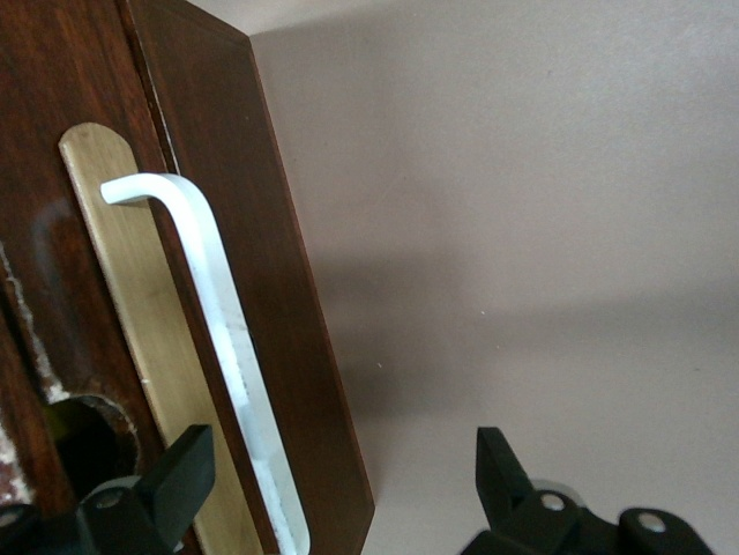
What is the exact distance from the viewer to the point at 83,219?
5.61 inches

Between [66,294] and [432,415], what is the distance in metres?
0.235

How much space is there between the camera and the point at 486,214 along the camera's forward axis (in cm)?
26.6

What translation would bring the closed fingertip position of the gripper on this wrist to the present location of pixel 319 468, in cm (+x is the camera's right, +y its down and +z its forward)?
(-2.1, 4.7, 9.8)

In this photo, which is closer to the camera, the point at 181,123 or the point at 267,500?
the point at 267,500

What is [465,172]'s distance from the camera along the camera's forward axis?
0.263m

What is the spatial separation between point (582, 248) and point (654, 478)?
0.503 feet

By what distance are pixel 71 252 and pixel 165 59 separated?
0.107m

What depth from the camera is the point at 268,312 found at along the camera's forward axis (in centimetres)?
24.2

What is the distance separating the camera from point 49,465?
12.1 centimetres

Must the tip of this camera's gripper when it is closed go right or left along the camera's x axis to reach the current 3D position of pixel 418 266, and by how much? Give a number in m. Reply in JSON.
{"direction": "right", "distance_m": 0.039}

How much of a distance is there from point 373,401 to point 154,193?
21.7 centimetres

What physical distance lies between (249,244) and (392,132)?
0.109 meters

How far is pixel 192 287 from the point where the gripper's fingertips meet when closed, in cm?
8.8

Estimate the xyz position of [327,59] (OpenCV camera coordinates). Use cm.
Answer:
(-2.8, -13.4, 26.8)

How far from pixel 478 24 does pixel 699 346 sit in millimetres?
219

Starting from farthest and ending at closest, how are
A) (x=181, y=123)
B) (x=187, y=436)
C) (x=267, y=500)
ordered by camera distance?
1. (x=181, y=123)
2. (x=267, y=500)
3. (x=187, y=436)

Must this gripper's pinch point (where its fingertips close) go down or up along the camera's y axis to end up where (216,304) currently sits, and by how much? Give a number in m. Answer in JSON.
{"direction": "up", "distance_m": 0.055}

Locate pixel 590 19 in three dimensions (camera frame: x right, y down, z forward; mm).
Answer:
(112, -136, 229)

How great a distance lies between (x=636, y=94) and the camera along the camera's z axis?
0.232m

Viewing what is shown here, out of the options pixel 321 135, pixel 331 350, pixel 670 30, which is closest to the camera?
pixel 670 30

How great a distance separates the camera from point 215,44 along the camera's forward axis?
0.782 feet

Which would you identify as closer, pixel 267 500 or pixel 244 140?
pixel 267 500

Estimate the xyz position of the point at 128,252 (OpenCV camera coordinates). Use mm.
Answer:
(-84, -10, 153)

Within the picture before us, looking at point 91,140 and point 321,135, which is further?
point 321,135

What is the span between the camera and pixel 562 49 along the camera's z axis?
23.5 centimetres

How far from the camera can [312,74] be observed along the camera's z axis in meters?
0.273
